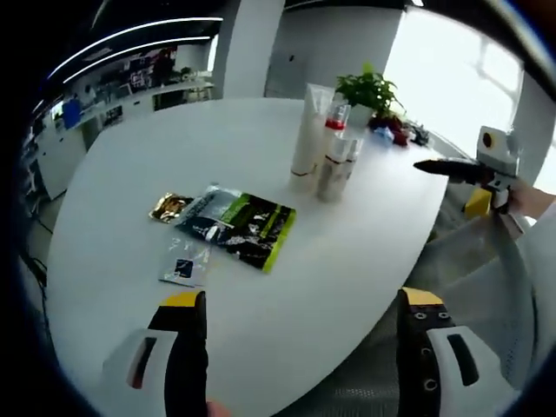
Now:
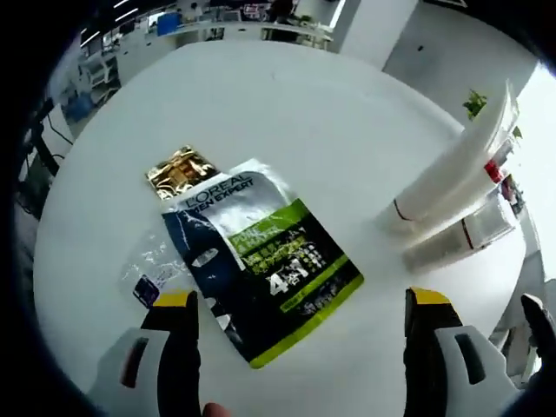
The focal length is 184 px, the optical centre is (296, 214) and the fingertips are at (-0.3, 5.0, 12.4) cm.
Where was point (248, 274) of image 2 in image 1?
[236, 228]
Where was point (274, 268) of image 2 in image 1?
[247, 222]
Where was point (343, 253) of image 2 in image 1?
[277, 204]
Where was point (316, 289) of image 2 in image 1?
[273, 223]
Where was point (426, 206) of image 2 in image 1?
[309, 162]
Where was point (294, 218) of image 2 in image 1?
[245, 200]
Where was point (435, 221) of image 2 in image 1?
[321, 168]
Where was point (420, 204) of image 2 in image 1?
[306, 162]
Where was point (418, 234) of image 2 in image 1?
[315, 179]
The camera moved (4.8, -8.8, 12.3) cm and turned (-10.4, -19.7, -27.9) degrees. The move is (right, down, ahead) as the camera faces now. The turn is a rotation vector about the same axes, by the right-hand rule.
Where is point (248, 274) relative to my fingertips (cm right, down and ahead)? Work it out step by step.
Same point in image 1: (236, 228)
Lens distortion: small
With the camera's turn undone = (236, 228) rotated by (10.4, 19.7, 27.9) degrees = (307, 182)
Disparity in y = 182 − 274 = -92 px
Pixels from centre = 182 − 214 = -32 px
Depth = (focal length × move down − pixels from centre × move ahead) / disparity = (184 × (-8.8) − (-32) × 12.3) / (-92) = (-1619.2 − (-393.6)) / (-92) = -1225.6 / (-92) = 13.3 cm
Right of the camera ≈ -3.8 cm
Down from the camera ≈ 4.7 cm
Offset = (right, down, depth) − fingertips = (-3.8, 4.7, 13.3) − (-0.3, 5.0, 12.4) = (-3.5, -0.3, 0.9) cm
Between the fingers? maybe
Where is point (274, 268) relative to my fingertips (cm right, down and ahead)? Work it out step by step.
Same point in image 1: (247, 222)
Lens distortion: small
With the camera's turn undone = (247, 222) rotated by (10.4, 19.7, 27.9) degrees = (319, 181)
Disparity in y = 181 − 268 = -87 px
Pixels from centre = 181 − 214 = -33 px
Depth = (focal length × move down − pixels from centre × move ahead) / disparity = (184 × (-8.8) − (-33) × 12.3) / (-87) = (-1619.2 − (-405.9)) / (-87) = -1213.3 / (-87) = 13.9 cm
Right of the camera ≈ -1.7 cm
Down from the camera ≈ 4.3 cm
Offset = (right, down, depth) − fingertips = (-1.7, 4.3, 13.9) − (-0.3, 5.0, 12.4) = (-1.4, -0.7, 1.5) cm
Between the fingers? maybe
